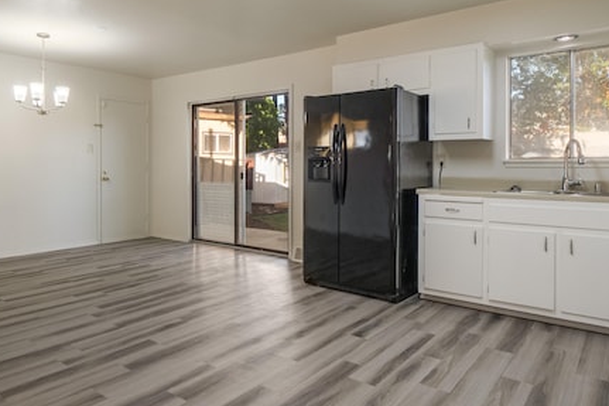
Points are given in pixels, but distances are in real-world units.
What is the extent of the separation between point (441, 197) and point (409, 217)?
313mm

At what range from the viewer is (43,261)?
5026 millimetres

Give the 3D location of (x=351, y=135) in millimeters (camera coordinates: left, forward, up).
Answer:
(-399, 4007, 607)

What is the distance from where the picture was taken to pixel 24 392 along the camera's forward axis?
2175 millimetres

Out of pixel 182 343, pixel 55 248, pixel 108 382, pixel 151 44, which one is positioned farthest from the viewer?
pixel 55 248

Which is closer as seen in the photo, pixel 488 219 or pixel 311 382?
pixel 311 382

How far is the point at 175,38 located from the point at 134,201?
9.85 ft

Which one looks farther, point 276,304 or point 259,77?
point 259,77

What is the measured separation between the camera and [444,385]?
8.19ft

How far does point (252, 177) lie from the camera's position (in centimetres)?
609

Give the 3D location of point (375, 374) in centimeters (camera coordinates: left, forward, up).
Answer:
(-37, 258, -93)

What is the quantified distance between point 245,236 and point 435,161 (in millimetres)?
2878

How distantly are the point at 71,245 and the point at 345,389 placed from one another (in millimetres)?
4833

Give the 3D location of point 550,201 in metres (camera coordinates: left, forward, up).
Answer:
(-1.72, 3.41, 0.02)

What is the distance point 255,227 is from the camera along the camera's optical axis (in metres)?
6.19

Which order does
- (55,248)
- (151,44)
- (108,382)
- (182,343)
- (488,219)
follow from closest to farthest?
(108,382) → (182,343) → (488,219) → (151,44) → (55,248)

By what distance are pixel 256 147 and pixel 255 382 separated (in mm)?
3997

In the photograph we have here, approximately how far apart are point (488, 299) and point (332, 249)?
1.30 m

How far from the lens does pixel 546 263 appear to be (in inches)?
136

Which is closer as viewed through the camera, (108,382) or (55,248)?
(108,382)

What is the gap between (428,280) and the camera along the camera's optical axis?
397cm

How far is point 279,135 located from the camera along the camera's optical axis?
573cm

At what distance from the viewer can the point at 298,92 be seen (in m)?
5.34
